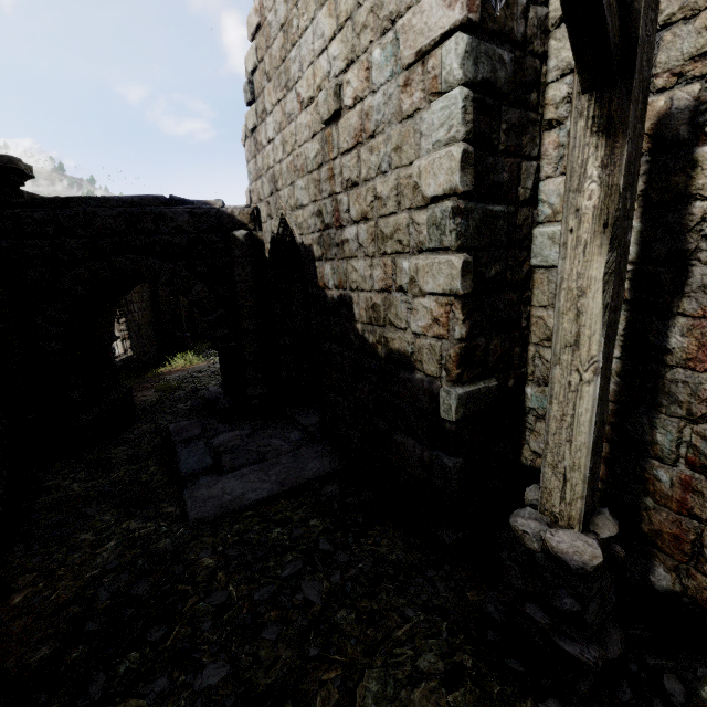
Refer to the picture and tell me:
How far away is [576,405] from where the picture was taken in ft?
7.36

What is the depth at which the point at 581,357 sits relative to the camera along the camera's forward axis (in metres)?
2.17

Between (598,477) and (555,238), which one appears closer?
(598,477)

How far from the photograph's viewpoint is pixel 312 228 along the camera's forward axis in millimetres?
5410

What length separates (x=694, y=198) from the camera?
258 centimetres

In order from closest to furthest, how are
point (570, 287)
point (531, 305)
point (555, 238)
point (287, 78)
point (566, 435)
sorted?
1. point (570, 287)
2. point (566, 435)
3. point (555, 238)
4. point (531, 305)
5. point (287, 78)

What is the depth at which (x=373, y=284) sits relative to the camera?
4262mm

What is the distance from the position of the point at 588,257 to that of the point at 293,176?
16.0 feet

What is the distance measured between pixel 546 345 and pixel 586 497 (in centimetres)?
181

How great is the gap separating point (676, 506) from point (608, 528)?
112 cm

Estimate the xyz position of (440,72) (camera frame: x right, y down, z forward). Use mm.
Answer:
(723, -2342, 2945)

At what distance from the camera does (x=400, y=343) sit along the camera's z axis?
4.01 m

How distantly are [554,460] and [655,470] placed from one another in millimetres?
1439

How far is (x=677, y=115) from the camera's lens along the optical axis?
258cm

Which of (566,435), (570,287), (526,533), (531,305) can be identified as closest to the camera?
(570,287)

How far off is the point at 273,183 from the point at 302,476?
5102 mm

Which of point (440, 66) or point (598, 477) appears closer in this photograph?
point (598, 477)

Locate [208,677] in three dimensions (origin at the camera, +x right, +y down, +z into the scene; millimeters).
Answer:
(-1084, 2418, 2637)

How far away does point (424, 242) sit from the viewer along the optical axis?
3422mm

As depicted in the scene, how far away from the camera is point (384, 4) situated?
3.35m

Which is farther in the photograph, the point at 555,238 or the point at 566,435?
the point at 555,238

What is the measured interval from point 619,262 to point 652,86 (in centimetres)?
178

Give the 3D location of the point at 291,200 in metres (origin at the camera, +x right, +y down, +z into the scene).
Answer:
(-1.04, -2.55, 5.90)
